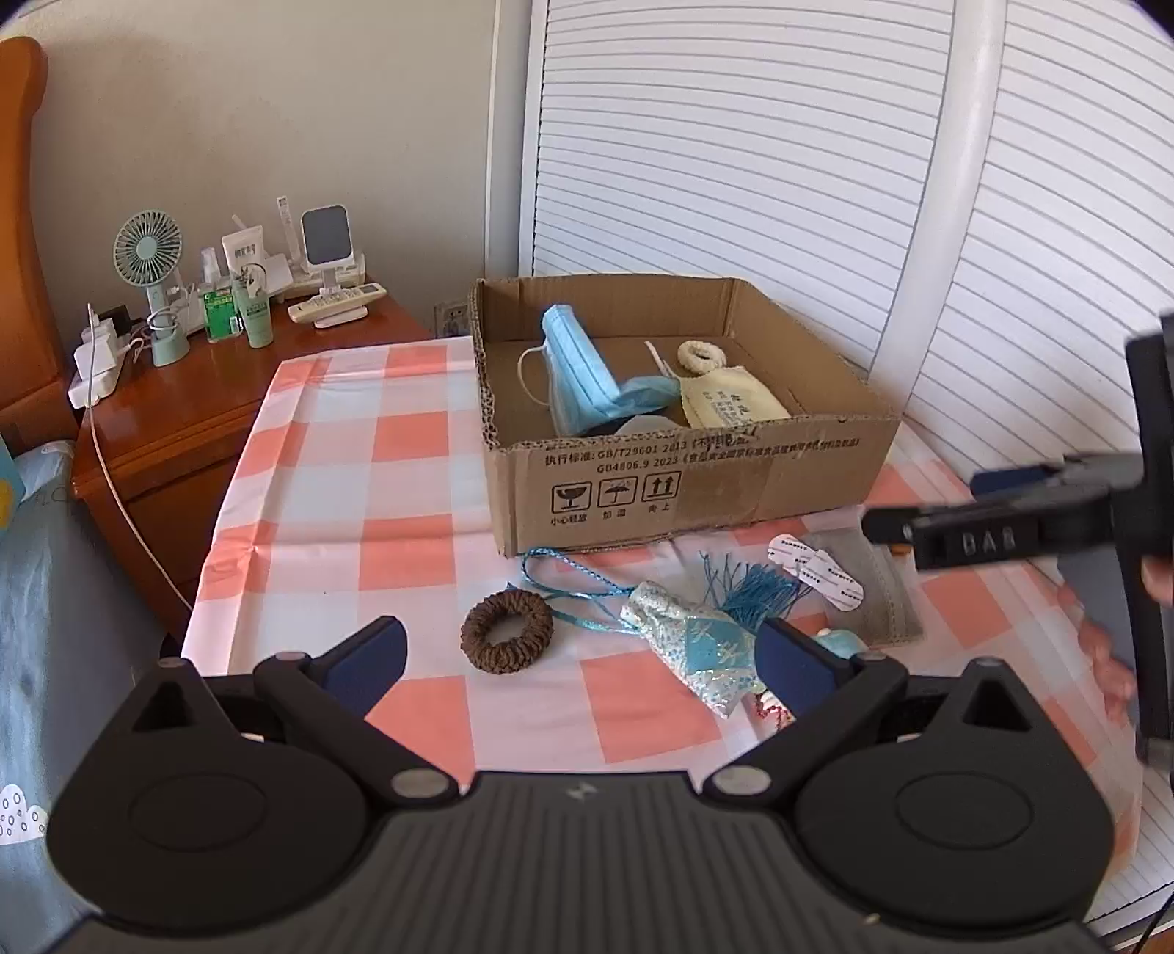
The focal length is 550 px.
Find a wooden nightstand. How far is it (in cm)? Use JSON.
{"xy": [173, 428], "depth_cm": 46.9}
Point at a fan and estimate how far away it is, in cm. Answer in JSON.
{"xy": [148, 246], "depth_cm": 48.8}
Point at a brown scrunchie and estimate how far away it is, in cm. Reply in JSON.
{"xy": [515, 654], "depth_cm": 24.7}
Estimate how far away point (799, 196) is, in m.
0.527
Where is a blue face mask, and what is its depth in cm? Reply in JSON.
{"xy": [588, 398], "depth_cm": 33.2}
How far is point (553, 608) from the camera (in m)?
0.281
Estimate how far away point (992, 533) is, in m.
0.153
